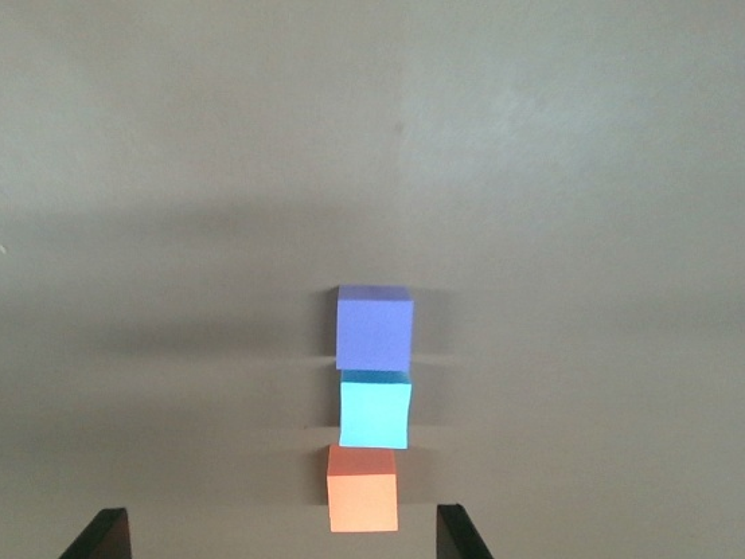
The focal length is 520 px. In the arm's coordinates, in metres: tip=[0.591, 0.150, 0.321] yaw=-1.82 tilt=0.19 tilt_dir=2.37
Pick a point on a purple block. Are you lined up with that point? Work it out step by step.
Purple block: pixel (375, 315)
Where the gripper would land: (336, 292)
Offset right in the picture ≈ 0.034 m
Offset up in the picture ≈ -0.006 m
Picture right, in the arm's axes = (cos(yaw), sin(yaw)) = (cos(-1.82), sin(-1.82)) = (-0.247, -0.969)
Picture up, in the arm's axes = (-sin(yaw), cos(yaw)) = (0.969, -0.247)
Move = offset right × picture right + offset up × picture up = 0.034 × (-0.247, -0.969) + (-0.006) × (0.969, -0.247) = (-0.014, -0.031) m
New position = tip + move = (0.591, 0.150) + (-0.014, -0.031) = (0.577, 0.119) m
Distance to move = √((-0.014)² + (-0.031)²) = 0.034 m
Lined up (within 0.02 m)? 0.034 ≥ 0.02, so no
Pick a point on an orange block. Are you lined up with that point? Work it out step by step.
Orange block: pixel (361, 473)
Where the gripper would land: (336, 292)
Offset right in the picture ≈ 0.024 m
Offset up in the picture ≈ -0.156 m
Picture right, in the arm's axes = (cos(yaw), sin(yaw)) = (cos(-1.82), sin(-1.82)) = (-0.247, -0.969)
Picture up, in the arm's axes = (-sin(yaw), cos(yaw)) = (0.969, -0.247)
Move = offset right × picture right + offset up × picture up = 0.024 × (-0.247, -0.969) + (-0.156) × (0.969, -0.247) = (-0.157, 0.015) m
New position = tip + move = (0.591, 0.150) + (-0.157, 0.015) = (0.434, 0.165) m
Distance to move = √((-0.157)² + 0.015²) = 0.158 m
Lined up (within 0.02 m)? 0.158 ≥ 0.02, so no
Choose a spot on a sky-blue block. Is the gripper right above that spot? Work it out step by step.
Sky-blue block: pixel (375, 397)
Where the gripper would land: (336, 292)
Offset right in the picture ≈ 0.035 m
Offset up in the picture ≈ -0.078 m
Picture right, in the arm's axes = (cos(yaw), sin(yaw)) = (cos(-1.82), sin(-1.82)) = (-0.247, -0.969)
Picture up, in the arm's axes = (-sin(yaw), cos(yaw)) = (0.969, -0.247)
Move = offset right × picture right + offset up × picture up = 0.035 × (-0.247, -0.969) + (-0.078) × (0.969, -0.247) = (-0.084, -0.015) m
New position = tip + move = (0.591, 0.150) + (-0.084, -0.015) = (0.507, 0.135) m
Distance to move = √((-0.084)² + (-0.015)²) = 0.085 m
Lined up (within 0.02 m)? 0.085 ≥ 0.02, so no
